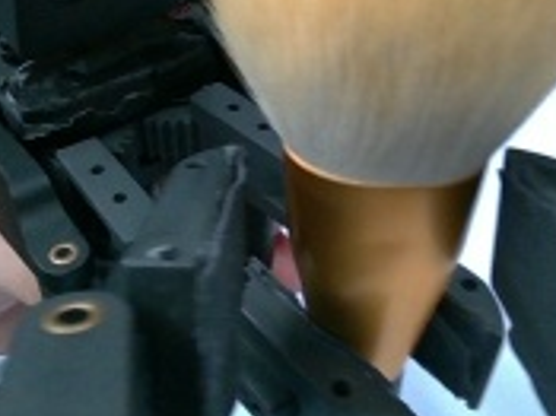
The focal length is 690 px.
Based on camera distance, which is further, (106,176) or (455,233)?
(106,176)

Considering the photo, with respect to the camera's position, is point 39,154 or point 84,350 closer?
point 84,350

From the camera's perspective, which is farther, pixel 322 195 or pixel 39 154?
pixel 39 154

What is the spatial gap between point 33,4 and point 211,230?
9.7 cm

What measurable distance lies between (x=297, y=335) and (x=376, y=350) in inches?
0.51

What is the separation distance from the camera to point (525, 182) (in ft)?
0.29

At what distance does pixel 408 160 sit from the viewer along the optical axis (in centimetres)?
7.4

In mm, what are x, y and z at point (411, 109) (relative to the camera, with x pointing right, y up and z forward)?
(14, 10, 69)

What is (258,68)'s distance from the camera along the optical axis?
0.235 feet

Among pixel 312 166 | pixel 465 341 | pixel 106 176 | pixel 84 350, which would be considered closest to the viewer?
pixel 84 350

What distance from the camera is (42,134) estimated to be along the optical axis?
0.484ft

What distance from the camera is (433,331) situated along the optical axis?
12.2 cm

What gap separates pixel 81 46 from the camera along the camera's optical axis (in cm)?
16.2

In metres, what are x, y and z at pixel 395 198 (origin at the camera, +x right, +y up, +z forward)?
(0.014, 0.001, 0.079)

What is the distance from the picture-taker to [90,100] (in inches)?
6.04

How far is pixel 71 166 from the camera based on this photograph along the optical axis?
142 millimetres

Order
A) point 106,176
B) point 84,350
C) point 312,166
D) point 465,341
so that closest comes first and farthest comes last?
point 84,350, point 312,166, point 465,341, point 106,176

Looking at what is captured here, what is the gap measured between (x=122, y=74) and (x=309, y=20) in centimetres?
10.1

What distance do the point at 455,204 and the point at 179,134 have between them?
9.6 cm

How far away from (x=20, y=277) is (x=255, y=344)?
0.08 m

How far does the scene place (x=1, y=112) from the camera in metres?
0.15

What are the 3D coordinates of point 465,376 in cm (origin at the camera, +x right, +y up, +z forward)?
(3.2, -2.9, 12.0)

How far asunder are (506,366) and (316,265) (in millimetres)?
211
